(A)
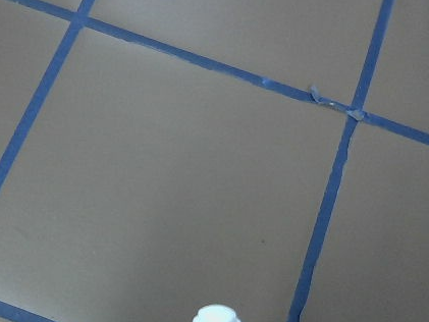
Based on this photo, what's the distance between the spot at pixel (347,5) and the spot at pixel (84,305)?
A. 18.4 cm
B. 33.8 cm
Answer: B
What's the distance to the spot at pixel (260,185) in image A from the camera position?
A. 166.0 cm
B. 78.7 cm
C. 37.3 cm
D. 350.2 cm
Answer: C
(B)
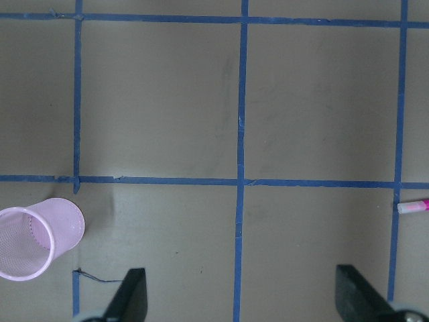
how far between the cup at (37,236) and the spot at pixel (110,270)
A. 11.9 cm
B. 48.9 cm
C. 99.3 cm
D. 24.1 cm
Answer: A
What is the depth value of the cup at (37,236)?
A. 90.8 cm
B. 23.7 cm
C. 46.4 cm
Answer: C
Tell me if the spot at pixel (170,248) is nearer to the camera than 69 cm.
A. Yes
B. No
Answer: A
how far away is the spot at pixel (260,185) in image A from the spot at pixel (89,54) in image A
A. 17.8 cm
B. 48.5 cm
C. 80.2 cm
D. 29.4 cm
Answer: A
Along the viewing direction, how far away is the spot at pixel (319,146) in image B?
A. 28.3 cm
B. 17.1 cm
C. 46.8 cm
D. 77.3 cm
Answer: C
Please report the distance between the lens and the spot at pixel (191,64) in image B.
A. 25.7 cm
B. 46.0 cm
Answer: B
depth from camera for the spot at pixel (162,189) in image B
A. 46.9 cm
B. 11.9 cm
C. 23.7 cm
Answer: A
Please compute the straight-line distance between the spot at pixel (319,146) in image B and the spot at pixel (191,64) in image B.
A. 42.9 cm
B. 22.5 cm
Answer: B
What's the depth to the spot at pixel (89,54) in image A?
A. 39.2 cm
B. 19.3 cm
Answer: A
